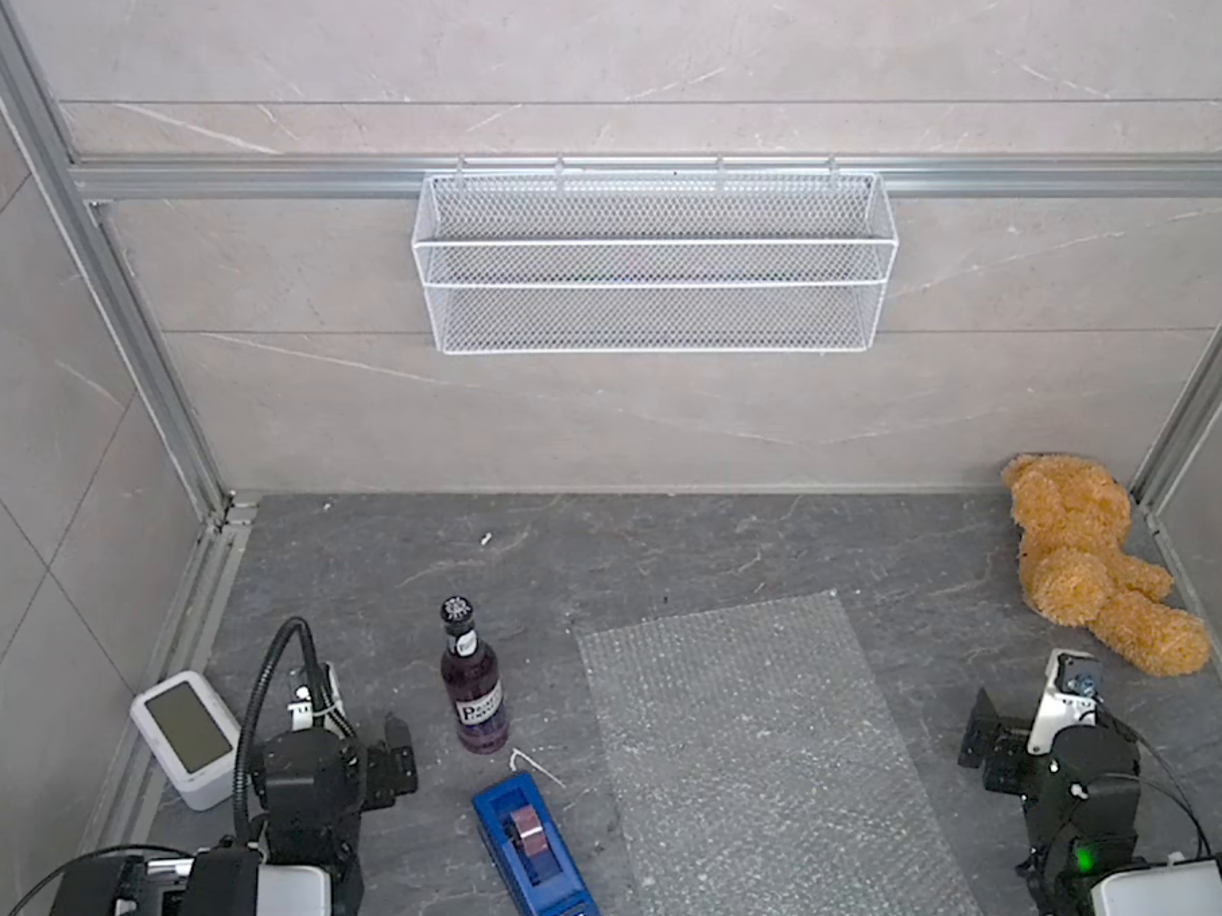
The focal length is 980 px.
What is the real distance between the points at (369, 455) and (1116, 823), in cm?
91.5
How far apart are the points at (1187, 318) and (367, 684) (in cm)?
98.3
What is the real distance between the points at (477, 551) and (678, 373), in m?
0.319
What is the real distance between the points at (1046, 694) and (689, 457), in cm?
54.8
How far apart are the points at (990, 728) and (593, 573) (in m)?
0.491
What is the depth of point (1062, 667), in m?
0.818
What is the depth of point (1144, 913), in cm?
64.3
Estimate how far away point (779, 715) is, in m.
1.027
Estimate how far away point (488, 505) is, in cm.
123.2
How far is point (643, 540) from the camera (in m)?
1.192
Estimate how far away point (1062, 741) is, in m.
0.747
